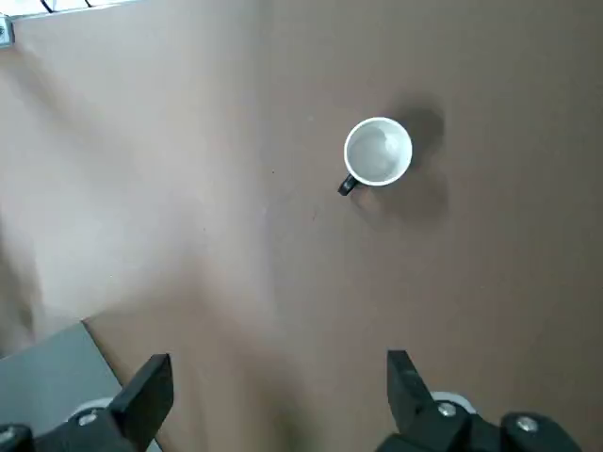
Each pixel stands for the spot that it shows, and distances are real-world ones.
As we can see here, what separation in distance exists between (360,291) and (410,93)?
0.333 meters

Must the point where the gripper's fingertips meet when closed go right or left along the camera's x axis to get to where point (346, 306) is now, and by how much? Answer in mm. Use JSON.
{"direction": "right", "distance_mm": 83}

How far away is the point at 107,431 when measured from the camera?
9.0 centimetres

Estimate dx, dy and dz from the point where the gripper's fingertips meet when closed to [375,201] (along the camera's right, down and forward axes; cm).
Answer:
(12.8, -9.9, 44.7)

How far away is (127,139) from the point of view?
24.49 inches

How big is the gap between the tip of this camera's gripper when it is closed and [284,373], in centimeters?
53.6

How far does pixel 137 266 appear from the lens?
0.647 m

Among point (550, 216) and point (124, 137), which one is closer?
point (550, 216)

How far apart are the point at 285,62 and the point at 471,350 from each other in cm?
57.3

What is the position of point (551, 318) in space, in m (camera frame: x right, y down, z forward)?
(0.414, 0.152, 0.601)

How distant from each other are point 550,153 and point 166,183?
630mm

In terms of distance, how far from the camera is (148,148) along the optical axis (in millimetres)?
621

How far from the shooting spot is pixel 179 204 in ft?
2.062

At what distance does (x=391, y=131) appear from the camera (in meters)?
0.550

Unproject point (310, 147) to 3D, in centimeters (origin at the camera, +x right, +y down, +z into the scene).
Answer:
(1.3, -13.2, 60.1)

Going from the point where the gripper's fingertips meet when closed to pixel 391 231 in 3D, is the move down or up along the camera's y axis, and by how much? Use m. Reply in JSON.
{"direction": "up", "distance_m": 0.049}

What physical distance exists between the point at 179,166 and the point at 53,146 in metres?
0.230

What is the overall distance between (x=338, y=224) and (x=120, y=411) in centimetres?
52.3

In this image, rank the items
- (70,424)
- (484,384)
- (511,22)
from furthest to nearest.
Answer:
1. (484,384)
2. (511,22)
3. (70,424)

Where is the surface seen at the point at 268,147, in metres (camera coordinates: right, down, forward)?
(-0.056, -0.133, 0.606)

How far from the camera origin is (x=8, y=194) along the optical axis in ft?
2.136

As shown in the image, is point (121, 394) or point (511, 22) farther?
point (511, 22)

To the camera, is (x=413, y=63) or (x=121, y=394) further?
(x=413, y=63)

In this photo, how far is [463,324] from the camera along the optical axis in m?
0.614

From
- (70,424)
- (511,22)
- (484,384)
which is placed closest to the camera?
(70,424)

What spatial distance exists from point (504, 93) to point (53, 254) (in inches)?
32.17

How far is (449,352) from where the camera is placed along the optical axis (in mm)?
621
